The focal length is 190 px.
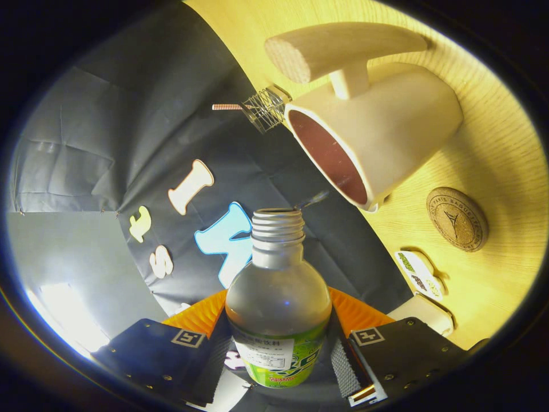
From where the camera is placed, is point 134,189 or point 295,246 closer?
point 295,246

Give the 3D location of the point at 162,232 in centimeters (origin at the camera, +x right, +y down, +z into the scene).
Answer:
(-55.4, 14.1, 80.3)

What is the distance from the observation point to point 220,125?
29.29 inches

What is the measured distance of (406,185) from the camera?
0.197m

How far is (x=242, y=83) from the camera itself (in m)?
0.623

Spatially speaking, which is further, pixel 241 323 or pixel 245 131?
pixel 245 131

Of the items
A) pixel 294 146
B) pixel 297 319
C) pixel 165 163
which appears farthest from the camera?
pixel 165 163

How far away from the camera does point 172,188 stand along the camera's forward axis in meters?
0.796

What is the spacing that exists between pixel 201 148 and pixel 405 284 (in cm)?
105.8

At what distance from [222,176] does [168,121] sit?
0.442m

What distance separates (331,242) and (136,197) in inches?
41.91

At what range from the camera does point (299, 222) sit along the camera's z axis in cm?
10.0

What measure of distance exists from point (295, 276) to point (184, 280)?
0.870m

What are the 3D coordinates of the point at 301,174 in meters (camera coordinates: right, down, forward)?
(0.091, -0.124, 0.635)

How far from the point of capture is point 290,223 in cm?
9.6

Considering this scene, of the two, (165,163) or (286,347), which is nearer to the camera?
(286,347)

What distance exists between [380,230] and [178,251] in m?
0.813

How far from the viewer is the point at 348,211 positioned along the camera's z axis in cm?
58.3

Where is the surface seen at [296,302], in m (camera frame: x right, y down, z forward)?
(0.011, 0.057, 0.084)

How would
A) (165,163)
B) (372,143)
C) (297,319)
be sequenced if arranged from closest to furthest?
(372,143) < (297,319) < (165,163)

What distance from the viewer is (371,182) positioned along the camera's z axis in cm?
6.4

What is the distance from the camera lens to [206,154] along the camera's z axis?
75.1 centimetres
